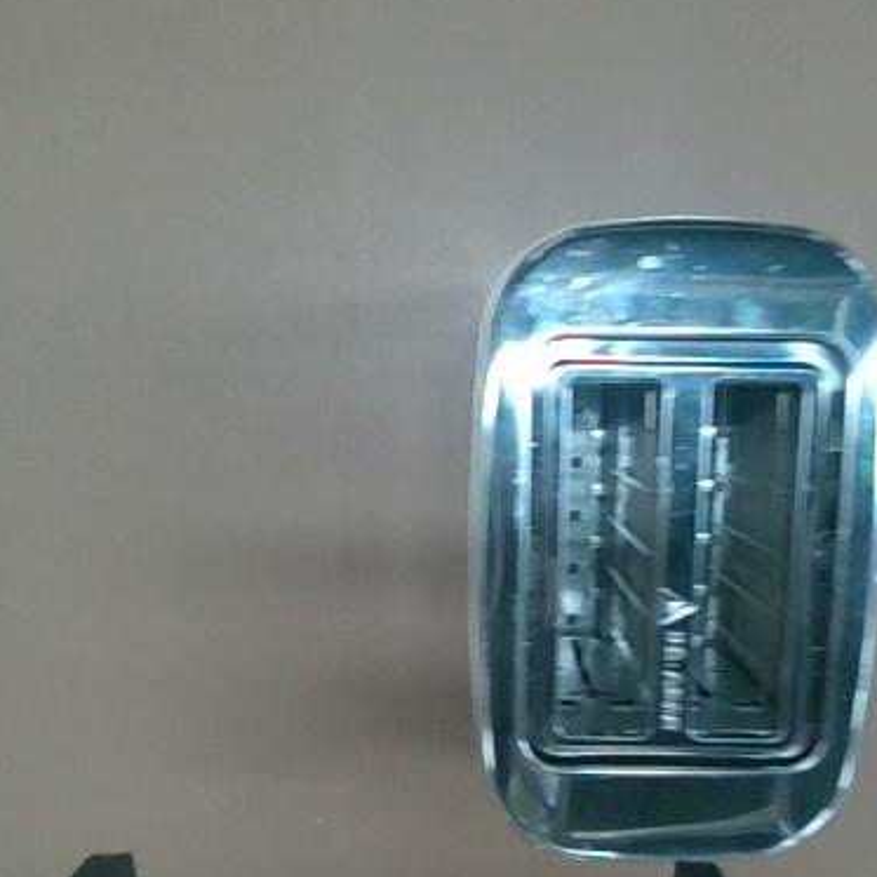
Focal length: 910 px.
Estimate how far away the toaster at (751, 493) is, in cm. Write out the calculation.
True size ≈ 21.5 cm
Endpoints: (624, 223), (862, 727)
Size in pixels = √((862 − 624)² + (727 − 223)²) = 557 px
Distance from the camera = focal length × true size / size in pixels = 910 × 21.5 / 557 = 35.1 cm
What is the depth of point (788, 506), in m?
0.356
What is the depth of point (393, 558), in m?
0.531
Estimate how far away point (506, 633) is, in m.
0.350
